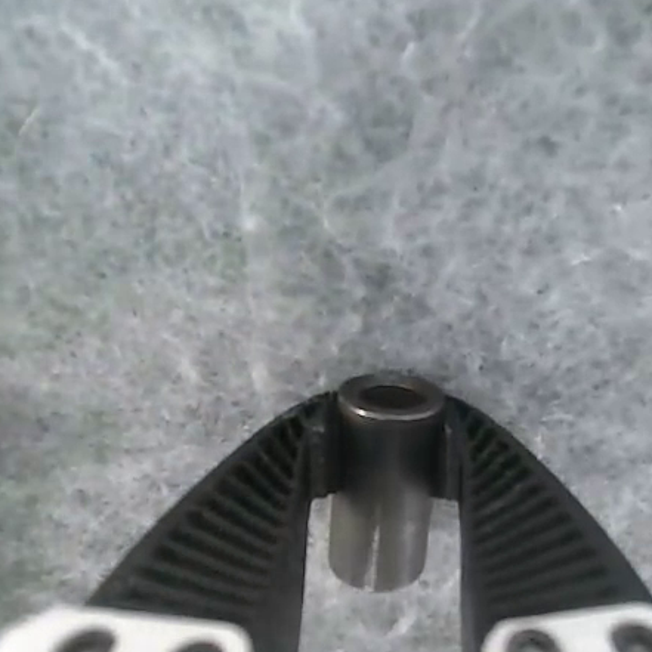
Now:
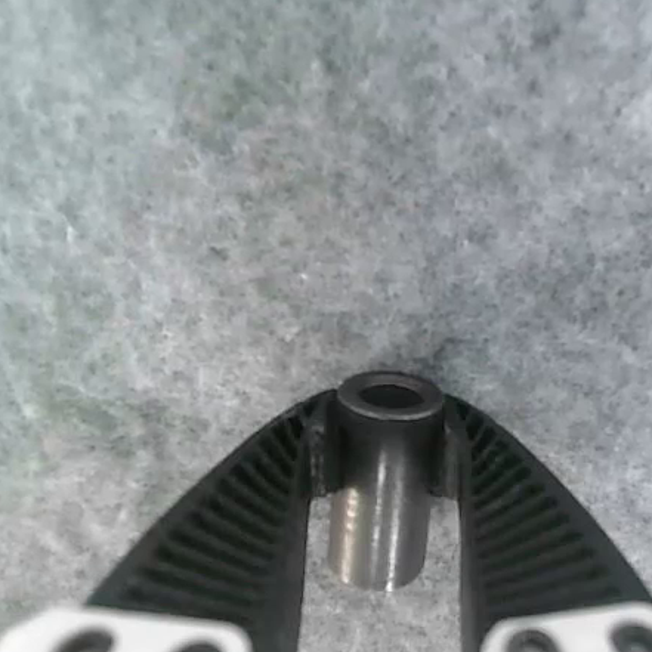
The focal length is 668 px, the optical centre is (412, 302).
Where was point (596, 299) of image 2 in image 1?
out of view
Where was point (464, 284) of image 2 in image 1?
out of view
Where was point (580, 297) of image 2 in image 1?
out of view
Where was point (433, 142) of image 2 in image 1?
out of view
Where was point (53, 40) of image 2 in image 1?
out of view
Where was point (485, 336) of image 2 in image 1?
out of view
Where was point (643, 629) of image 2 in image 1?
on the gripper
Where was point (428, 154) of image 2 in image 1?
out of view
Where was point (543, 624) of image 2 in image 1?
on the gripper
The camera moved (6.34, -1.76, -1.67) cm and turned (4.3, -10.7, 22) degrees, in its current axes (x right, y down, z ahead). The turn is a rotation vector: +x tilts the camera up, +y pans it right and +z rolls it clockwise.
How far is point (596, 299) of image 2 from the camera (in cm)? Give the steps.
Same point in image 1: out of view, so can't triangulate
Depth ≈ 11.5 cm
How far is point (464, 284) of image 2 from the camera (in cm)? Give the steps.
Same point in image 1: out of view, so can't triangulate
Depth ≈ 11.6 cm
